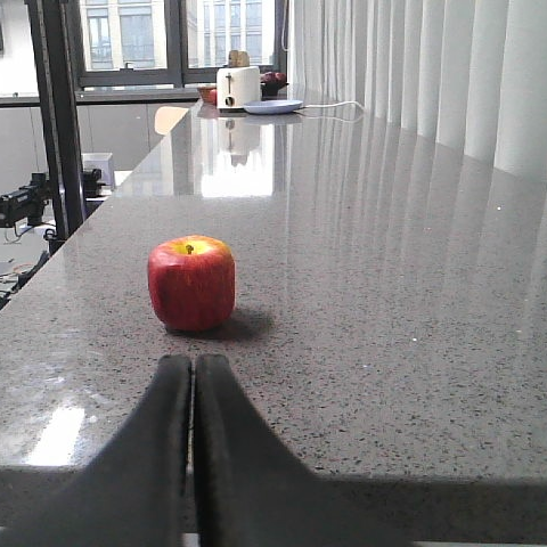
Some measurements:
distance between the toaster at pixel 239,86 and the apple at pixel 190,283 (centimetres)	189
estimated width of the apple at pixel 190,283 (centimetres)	7
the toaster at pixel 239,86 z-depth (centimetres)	216
